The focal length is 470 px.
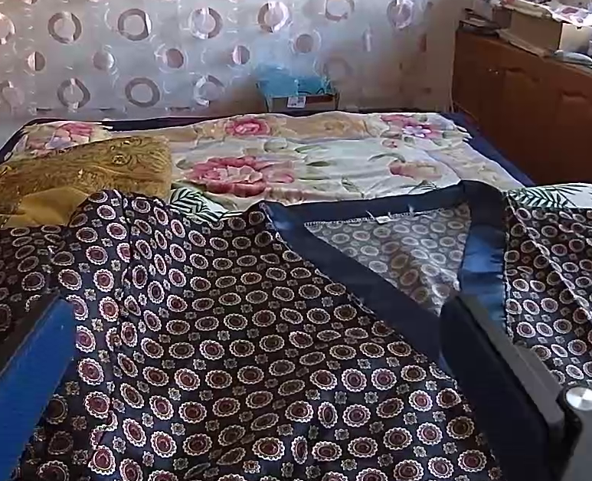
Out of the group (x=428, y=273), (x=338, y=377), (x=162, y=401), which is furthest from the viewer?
(x=428, y=273)

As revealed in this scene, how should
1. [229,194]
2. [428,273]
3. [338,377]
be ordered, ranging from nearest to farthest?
[338,377] → [428,273] → [229,194]

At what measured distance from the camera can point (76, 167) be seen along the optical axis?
0.39 metres

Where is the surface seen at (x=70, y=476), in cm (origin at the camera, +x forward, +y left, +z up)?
(18.1, 9.9, -11.3)

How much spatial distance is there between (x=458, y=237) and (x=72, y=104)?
78.72 inches

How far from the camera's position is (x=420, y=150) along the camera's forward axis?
135.4 centimetres

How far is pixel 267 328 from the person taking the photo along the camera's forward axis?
321mm

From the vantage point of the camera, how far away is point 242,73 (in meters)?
2.06

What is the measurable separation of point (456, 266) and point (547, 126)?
5.293 ft

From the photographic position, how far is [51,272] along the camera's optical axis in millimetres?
251

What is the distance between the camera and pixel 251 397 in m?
0.27

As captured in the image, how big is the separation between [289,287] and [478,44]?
6.936 feet

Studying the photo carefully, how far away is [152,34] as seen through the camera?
73.36 inches

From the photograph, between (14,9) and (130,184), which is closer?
(130,184)

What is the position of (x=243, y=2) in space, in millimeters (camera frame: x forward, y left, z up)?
(1890, 220, 1042)

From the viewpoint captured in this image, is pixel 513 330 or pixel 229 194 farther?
pixel 229 194

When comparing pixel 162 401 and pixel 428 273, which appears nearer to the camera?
pixel 162 401

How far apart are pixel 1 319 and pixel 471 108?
7.593ft

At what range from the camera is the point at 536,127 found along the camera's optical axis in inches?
68.17

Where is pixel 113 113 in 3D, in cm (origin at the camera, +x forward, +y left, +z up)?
(199.9, 83.4, 56.8)

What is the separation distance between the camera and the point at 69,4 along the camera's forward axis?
170.3 cm

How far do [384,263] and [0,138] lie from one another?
218.2 cm

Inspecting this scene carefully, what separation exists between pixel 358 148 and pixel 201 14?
106.9 centimetres
